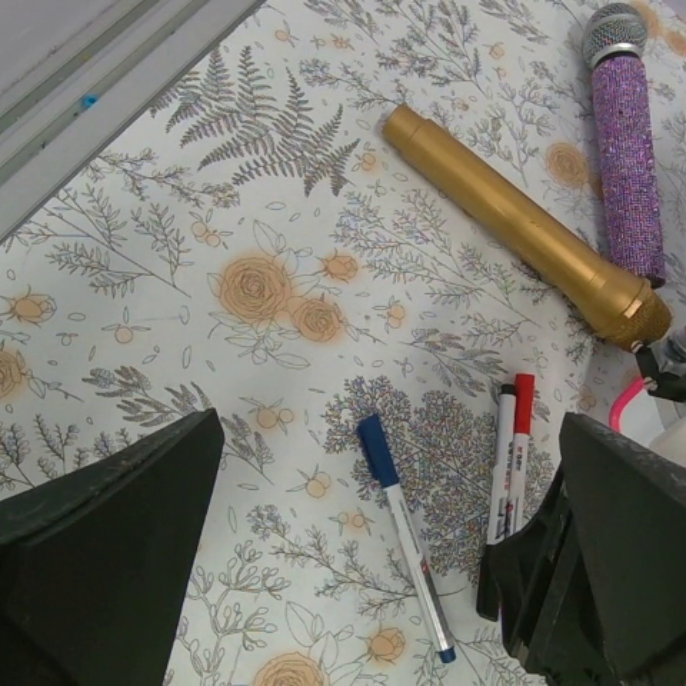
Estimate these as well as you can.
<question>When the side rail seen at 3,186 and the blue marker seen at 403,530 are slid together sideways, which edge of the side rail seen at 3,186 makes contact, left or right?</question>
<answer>right</answer>
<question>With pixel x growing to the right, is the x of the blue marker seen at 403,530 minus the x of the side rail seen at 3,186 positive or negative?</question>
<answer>positive</answer>
